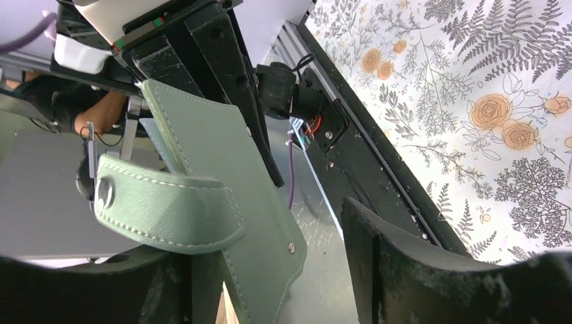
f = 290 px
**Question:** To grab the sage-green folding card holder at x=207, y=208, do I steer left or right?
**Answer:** Left

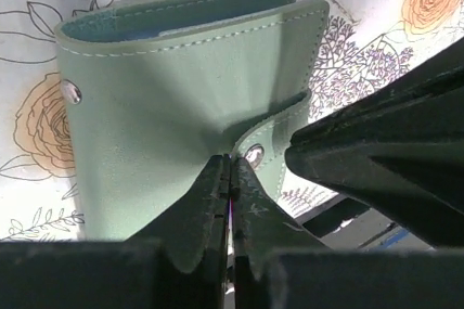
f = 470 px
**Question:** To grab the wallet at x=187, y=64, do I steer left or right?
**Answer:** Left

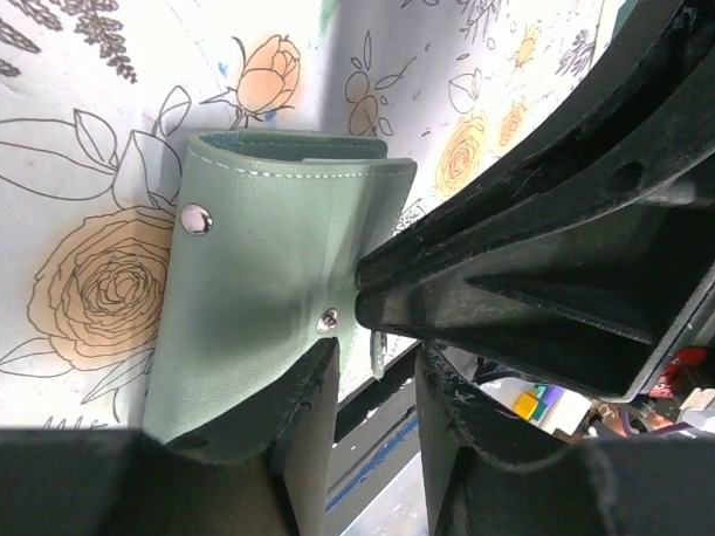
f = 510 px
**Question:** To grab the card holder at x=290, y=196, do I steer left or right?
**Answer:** Left

